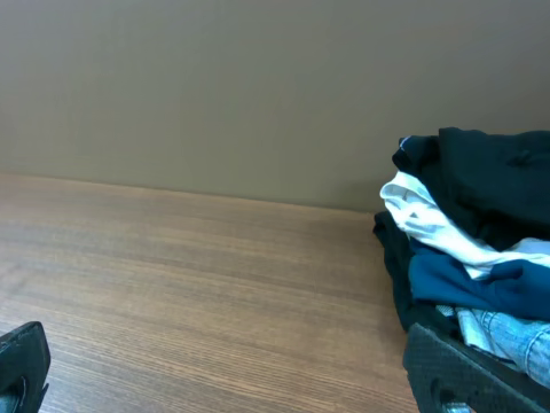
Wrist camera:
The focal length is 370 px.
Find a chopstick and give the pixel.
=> No chopstick in view, so I can't say.
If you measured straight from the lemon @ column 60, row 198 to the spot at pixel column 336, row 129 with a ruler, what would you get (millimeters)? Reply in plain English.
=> There isn't a lemon in this view.
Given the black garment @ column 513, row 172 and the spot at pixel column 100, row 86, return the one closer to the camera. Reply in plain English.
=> It looks like the black garment @ column 513, row 172 is nearer.
